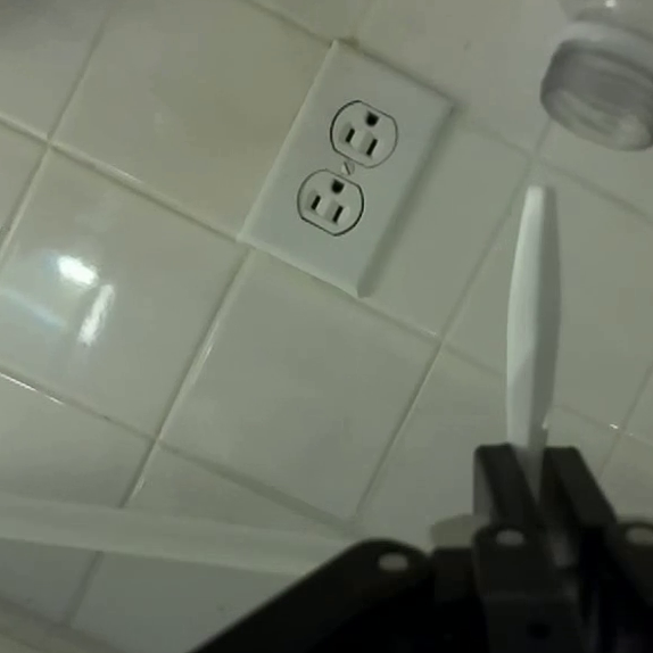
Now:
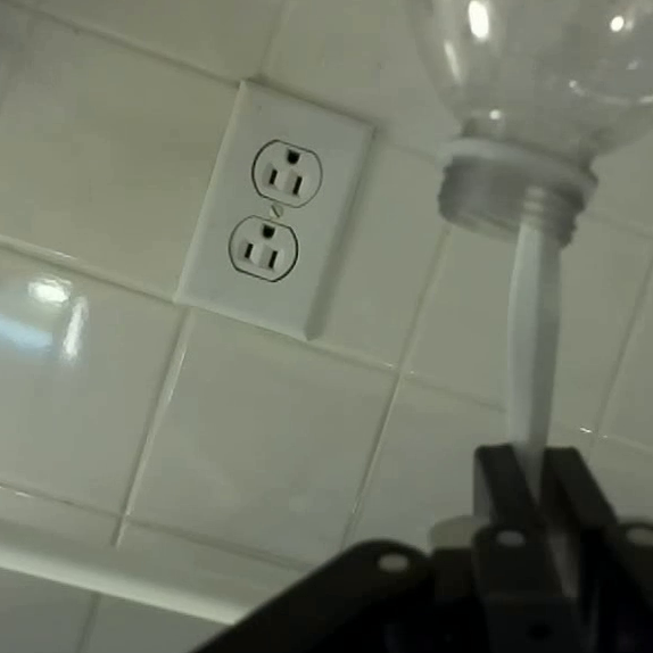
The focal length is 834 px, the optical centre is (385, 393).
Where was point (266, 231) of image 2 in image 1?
[335, 186]
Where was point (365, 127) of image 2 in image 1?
[444, 103]
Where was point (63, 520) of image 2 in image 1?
[97, 435]
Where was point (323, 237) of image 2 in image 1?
[389, 200]
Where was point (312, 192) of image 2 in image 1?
[384, 156]
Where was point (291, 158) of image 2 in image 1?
[370, 120]
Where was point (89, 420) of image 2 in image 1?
[138, 342]
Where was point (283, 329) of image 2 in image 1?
[337, 282]
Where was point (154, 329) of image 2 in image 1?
[213, 264]
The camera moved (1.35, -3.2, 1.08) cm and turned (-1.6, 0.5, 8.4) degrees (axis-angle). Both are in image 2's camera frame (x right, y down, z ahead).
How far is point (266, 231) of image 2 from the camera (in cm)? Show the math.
In image 1: (335, 186)
Lens distortion: small
With the camera's turn undone = (335, 186) rotated by (1.6, -0.5, -8.4) degrees = (296, 171)
Shift in y = 171 - 231 = -60 px
Pixels from centre = 171 - 393 = -222 px
Depth = (focal length * move down - pixels from centre * move ahead) / shift = (834 * (-3.2) - (-222) * 1.08) / (-60) = (-2668.8 - (-239.76)) / (-60) = -2429.04 / (-60) = 40.5 cm
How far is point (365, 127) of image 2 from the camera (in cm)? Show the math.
In image 1: (444, 103)
Lens distortion: small
With the camera's turn undone = (444, 103) rotated by (1.6, -0.5, -8.4) degrees = (392, 72)
Shift in y = 72 - 127 = -55 px
Pixels from centre = 72 - 393 = -321 px
Depth = (focal length * move down - pixels from centre * move ahead) / shift = (834 * (-3.2) - (-321) * 1.08) / (-55) = (-2668.8 - (-346.68)) / (-55) = -2322.12 / (-55) = 42.2 cm
